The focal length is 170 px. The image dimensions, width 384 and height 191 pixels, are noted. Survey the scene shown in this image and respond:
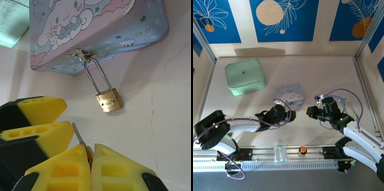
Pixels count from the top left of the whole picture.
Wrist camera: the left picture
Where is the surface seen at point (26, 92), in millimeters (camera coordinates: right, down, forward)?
(-176, -9, 410)

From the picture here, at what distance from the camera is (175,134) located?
0.550ft

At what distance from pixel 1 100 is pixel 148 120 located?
0.52 m

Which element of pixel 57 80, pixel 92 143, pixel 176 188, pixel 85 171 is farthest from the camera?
pixel 57 80

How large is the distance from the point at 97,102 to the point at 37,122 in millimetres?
89

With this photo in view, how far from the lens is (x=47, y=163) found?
7.0 centimetres

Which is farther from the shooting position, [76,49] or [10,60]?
[10,60]

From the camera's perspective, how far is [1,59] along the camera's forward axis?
565 mm

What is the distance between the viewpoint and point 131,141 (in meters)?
0.20

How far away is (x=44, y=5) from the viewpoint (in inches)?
8.60

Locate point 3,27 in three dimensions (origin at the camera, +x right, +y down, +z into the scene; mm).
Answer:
(-234, -171, 403)

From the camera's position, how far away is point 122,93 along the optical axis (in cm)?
21.3

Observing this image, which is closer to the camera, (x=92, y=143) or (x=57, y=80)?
(x=92, y=143)

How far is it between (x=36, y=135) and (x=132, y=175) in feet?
0.32

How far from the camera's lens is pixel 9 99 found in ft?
1.61

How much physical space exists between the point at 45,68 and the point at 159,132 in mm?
163

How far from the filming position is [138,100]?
0.20 meters

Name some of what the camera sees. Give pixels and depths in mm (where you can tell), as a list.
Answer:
- padlock [109, 100]: 204 mm
- key [79, 139]
